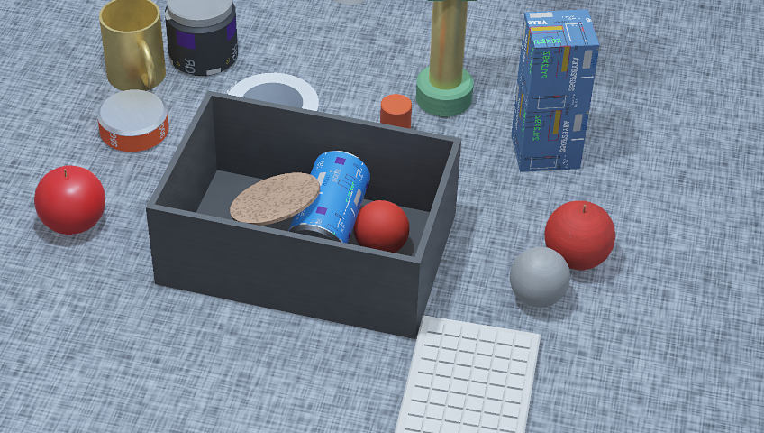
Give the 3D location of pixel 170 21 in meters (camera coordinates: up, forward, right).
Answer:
(0.246, 1.914, -0.266)

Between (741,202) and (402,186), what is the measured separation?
408 millimetres

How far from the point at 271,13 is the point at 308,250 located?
55.7 cm

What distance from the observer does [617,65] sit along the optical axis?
1993mm

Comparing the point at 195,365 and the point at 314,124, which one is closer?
the point at 195,365

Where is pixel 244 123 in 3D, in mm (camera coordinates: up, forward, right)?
(108, 1764, -159)

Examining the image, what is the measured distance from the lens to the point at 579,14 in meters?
1.752

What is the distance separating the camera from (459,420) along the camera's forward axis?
5.094 ft

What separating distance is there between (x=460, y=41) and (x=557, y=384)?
467 millimetres

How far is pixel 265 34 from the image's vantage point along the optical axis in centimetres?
202.2

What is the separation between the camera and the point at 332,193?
1.676 meters

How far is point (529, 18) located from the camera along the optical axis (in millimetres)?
1745

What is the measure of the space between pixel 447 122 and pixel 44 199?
512 mm

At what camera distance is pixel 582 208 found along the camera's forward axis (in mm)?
1696

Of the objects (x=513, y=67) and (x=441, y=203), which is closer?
(x=441, y=203)

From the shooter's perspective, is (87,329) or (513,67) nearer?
(87,329)

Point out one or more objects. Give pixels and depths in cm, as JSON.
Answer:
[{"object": "coaster", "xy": [275, 198], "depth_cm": 167.4}, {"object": "box", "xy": [554, 89], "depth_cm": 175.5}]

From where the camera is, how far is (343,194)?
168.1 cm
